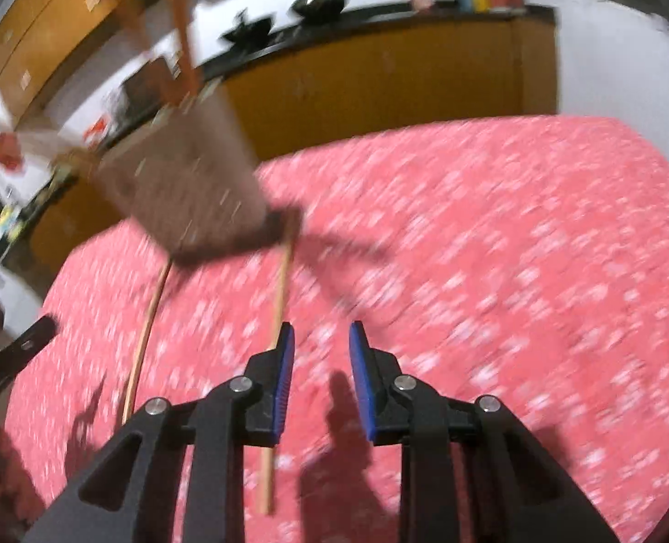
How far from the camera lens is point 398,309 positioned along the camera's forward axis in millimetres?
176

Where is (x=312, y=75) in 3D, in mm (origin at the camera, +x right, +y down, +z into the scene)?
(-89, -876, 1042)

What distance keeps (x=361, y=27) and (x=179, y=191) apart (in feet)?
4.044

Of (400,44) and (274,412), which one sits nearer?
(274,412)

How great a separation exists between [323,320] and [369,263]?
5.4cm

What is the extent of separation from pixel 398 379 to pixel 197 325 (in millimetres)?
184

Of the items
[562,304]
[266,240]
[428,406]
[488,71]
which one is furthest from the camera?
[488,71]

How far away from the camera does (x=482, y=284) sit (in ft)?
0.553

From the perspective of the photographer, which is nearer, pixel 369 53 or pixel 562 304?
pixel 562 304

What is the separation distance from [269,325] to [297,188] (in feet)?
0.550

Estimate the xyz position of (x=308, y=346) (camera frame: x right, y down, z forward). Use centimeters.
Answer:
(-1.6, 4.8, 17.5)

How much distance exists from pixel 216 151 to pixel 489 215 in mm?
219

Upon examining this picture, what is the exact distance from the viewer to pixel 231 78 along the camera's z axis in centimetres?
98.9

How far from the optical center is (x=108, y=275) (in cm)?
31.3

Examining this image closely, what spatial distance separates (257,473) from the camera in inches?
5.00

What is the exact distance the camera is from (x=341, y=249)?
0.732 ft

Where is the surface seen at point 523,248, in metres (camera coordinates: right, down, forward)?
(0.140, -0.015, 0.175)

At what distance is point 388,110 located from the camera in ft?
3.934

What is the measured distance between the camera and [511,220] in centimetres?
19.4

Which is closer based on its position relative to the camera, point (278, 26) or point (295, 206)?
point (295, 206)

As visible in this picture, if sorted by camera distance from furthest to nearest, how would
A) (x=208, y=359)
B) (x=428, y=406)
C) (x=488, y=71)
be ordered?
(x=488, y=71) → (x=208, y=359) → (x=428, y=406)

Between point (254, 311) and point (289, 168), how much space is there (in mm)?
205

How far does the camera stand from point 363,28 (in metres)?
0.885
